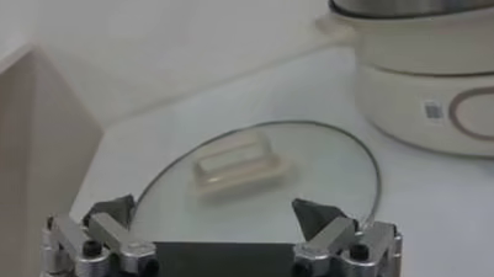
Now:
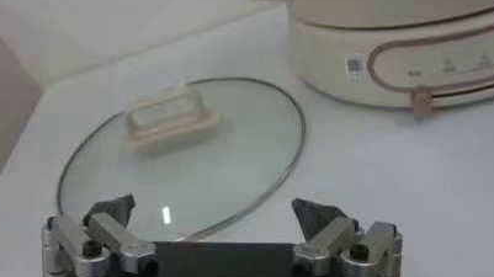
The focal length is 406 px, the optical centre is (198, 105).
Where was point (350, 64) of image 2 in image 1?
[428, 111]
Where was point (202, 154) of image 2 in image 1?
[272, 202]
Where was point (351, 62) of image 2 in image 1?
[430, 108]
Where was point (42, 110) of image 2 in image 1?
[105, 151]
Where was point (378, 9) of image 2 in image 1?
[461, 55]
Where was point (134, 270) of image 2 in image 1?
on the gripper
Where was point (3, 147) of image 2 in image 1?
[64, 186]
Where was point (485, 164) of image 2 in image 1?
out of view
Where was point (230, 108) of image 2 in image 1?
[297, 154]
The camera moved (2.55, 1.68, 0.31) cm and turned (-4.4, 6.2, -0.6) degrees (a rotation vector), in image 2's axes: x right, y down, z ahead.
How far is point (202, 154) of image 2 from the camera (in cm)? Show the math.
In image 1: (272, 202)
Lens distortion: small
Corrected for the turn = (272, 202) rotated by (4.4, -6.2, 0.6) degrees = (226, 169)
Parallax in x = 226 - 202 = 24 px
Pixels from centre = 226 - 198 = 28 px
Depth = (focal length * move right - pixels from centre * move ahead) / parallax = (406 * 2.55 - 28 * 0.31) / 24 = (1035.3 - 8.68) / 24 = 1026.62 / 24 = 42.8 cm
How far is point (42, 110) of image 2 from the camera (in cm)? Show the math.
In image 1: (105, 151)
Lens distortion: small
Corrected for the turn = (105, 151) rotated by (4.4, -6.2, 0.6) degrees = (58, 119)
Parallax in x = 58 - 42 = 16 px
Pixels from centre = 58 - 198 = -140 px
Depth = (focal length * move right - pixels from centre * move ahead) / parallax = (406 * 2.55 - (-140) * 0.31) / 16 = (1035.3 - (-43.4)) / 16 = 1078.7 / 16 = 67.4 cm
